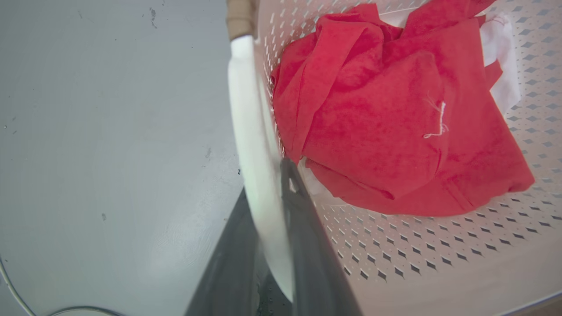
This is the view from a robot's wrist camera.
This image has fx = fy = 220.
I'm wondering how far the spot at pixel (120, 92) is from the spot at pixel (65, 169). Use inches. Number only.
7.8
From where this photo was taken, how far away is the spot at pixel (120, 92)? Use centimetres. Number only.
39.4
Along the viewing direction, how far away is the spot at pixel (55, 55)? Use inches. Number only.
16.4
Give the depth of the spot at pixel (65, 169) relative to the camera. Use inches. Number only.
16.3
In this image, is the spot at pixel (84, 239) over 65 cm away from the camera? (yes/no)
No.
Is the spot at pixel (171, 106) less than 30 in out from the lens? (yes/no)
Yes.
